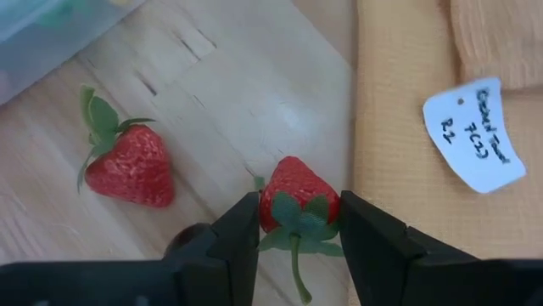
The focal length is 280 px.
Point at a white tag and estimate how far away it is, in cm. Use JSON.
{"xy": [479, 132], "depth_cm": 12.7}
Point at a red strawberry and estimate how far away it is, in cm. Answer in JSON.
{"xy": [293, 191], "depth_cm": 10.2}
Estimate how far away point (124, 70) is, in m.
0.132
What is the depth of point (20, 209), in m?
0.122
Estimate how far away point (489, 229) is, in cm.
12.1
